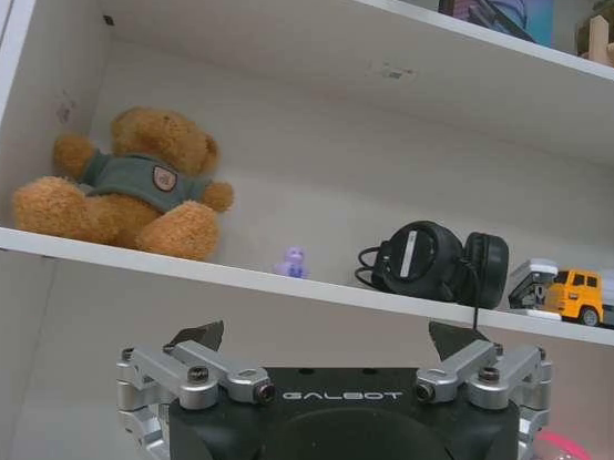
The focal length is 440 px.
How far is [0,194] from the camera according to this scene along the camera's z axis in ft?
1.378

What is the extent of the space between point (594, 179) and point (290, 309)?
0.645 m

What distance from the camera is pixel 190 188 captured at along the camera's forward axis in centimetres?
56.7

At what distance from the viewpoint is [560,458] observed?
66.2cm

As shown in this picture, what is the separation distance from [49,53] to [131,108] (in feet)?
0.629

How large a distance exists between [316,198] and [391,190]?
0.440 ft

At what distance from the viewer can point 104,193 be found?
0.512 m

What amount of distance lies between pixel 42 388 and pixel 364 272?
1.605 ft

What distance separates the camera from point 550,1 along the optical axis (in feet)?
2.114

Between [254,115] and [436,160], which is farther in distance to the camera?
[436,160]

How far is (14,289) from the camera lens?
49.2 cm

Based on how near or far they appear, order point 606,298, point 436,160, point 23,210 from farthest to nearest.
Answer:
1. point 436,160
2. point 606,298
3. point 23,210

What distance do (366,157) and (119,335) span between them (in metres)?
0.474

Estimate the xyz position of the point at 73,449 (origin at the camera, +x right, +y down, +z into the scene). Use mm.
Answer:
(-318, 300, 587)

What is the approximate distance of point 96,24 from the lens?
588mm

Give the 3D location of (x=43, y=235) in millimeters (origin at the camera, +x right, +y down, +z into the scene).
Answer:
(-251, 5, 411)

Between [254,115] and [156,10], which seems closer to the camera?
[156,10]

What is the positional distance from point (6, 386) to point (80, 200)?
0.892 ft

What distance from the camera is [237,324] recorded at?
653 millimetres

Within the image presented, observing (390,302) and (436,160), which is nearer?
(390,302)

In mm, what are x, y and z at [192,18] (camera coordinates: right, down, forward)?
(-154, -285, 580)

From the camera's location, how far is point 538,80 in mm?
597

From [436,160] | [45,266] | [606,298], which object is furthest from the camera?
[436,160]
